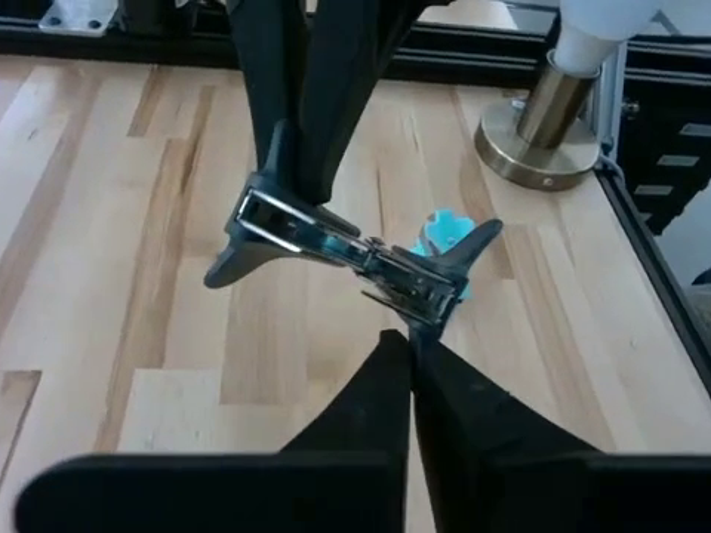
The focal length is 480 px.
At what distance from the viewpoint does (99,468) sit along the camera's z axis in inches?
1.39

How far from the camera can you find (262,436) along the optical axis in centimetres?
23.7

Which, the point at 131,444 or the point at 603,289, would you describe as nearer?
the point at 131,444

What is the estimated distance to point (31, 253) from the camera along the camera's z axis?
284mm

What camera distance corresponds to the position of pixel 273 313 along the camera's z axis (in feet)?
0.913

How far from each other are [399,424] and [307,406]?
0.192 meters

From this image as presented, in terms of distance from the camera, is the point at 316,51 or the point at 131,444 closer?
the point at 316,51

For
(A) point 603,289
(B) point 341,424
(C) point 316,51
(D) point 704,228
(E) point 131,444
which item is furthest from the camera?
(D) point 704,228

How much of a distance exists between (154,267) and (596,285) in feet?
0.929

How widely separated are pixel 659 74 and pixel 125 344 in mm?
535

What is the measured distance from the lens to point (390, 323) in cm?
28.3

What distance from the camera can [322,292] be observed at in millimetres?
290

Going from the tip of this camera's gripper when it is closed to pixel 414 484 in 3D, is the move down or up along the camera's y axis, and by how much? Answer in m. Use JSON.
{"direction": "down", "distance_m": 0.085}

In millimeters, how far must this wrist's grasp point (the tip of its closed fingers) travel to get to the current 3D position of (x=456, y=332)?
182

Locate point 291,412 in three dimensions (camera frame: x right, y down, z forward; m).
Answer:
(-0.033, 0.075, 0.245)

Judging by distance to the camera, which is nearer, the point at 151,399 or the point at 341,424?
the point at 341,424

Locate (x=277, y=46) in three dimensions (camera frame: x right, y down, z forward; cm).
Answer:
(-2.0, -5.8, 12.6)

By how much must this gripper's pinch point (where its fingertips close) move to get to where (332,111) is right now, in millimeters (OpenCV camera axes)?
(-19, -62, 20)

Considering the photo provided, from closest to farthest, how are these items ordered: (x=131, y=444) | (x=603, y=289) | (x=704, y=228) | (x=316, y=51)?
(x=316, y=51) → (x=131, y=444) → (x=603, y=289) → (x=704, y=228)

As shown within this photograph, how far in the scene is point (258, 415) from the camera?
0.796 feet

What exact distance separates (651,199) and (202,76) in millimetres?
529

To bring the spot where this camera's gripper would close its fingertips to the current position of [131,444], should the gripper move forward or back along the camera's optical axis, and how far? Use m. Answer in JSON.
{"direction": "forward", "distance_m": 0.117}

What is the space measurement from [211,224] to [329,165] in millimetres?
200

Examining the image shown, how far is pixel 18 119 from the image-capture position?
1.155 feet

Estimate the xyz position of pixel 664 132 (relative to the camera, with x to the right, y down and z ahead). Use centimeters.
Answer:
(32.9, -14.3, 50.0)

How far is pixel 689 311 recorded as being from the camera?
1.009 ft

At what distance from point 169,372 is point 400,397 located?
20.8 centimetres
